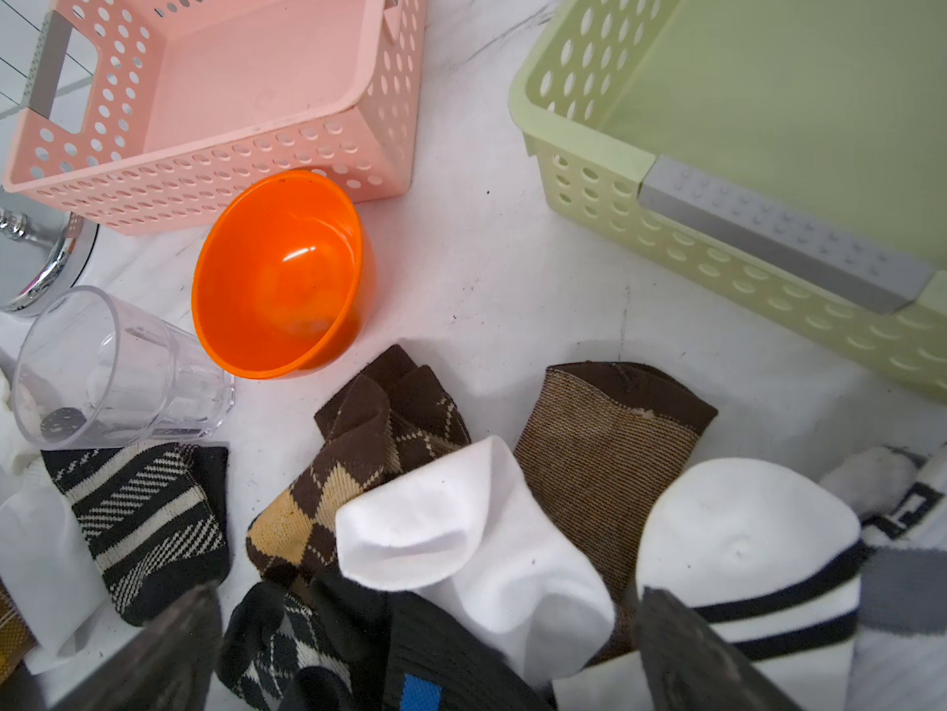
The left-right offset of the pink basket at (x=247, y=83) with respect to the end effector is one hundred fifty-three millimetres to the left.
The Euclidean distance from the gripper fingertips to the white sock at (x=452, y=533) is eighty-three millimetres.
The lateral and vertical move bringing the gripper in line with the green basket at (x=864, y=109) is two hundred millimetres to the right and one hundred millimetres up.
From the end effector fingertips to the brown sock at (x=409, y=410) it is one hundred thirty-eight millimetres.
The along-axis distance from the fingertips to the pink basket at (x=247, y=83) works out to three hundred fifty-three millimetres.
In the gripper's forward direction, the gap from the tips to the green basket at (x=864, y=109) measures one hundred sixty-five millimetres.
